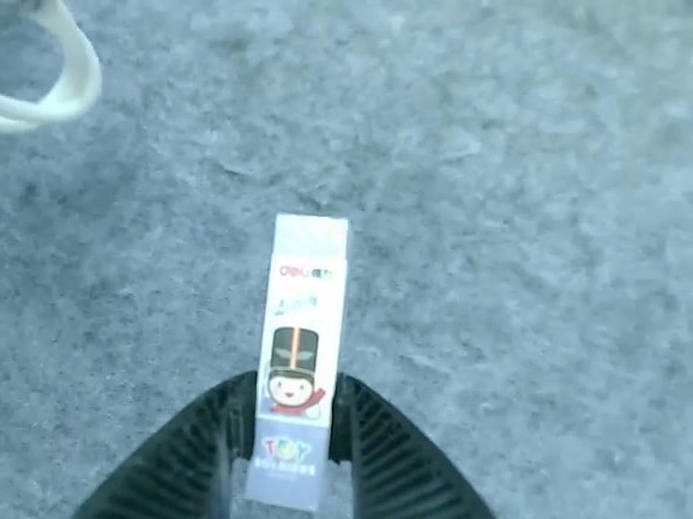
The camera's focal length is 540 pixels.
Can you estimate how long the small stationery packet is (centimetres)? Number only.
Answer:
6.4
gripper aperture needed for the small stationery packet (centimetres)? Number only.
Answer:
1.7
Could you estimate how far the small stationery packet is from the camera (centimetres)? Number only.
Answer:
12.0
